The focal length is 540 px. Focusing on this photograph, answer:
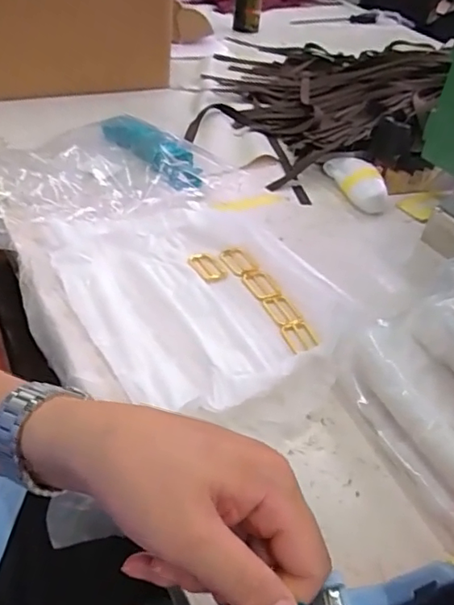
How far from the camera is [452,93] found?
47.5 centimetres

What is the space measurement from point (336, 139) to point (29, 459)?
2.410 feet

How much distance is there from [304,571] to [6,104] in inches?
34.93

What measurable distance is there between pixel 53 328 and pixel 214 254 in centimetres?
20.6

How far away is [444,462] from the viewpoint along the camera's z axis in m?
0.378

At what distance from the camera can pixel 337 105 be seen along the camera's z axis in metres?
1.020

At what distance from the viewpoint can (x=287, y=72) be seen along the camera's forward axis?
3.872 ft

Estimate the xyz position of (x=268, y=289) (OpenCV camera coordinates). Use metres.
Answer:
(0.046, -0.012, 0.594)

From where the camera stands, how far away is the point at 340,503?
400 mm

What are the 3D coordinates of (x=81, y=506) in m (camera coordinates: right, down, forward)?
(-0.125, 0.179, 0.463)

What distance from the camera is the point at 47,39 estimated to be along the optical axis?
37.87 inches

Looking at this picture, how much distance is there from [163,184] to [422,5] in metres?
1.538

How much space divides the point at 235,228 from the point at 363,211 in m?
0.216

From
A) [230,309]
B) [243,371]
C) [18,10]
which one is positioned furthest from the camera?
[18,10]

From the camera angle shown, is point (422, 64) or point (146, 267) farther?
point (422, 64)

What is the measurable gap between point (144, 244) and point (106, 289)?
0.084 metres

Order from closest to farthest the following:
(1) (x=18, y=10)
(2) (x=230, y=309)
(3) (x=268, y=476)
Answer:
(3) (x=268, y=476) < (2) (x=230, y=309) < (1) (x=18, y=10)

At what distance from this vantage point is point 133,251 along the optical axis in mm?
612

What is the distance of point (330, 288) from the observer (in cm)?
54.7

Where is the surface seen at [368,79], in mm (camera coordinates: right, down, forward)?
(270, -414, 1048)

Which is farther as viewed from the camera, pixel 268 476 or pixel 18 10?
pixel 18 10

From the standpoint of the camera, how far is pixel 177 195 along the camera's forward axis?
28.39 inches

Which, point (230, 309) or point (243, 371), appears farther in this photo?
point (230, 309)
